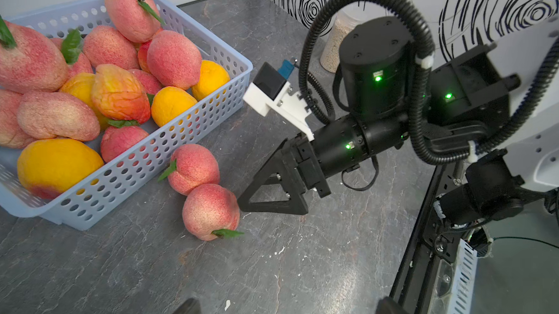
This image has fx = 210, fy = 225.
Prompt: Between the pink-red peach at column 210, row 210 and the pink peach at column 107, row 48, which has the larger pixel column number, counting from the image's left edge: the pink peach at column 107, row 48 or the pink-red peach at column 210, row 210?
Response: the pink-red peach

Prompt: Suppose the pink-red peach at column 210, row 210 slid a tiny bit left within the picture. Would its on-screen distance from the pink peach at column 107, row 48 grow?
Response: no

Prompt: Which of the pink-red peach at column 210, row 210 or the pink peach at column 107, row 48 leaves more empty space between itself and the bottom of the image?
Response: the pink peach

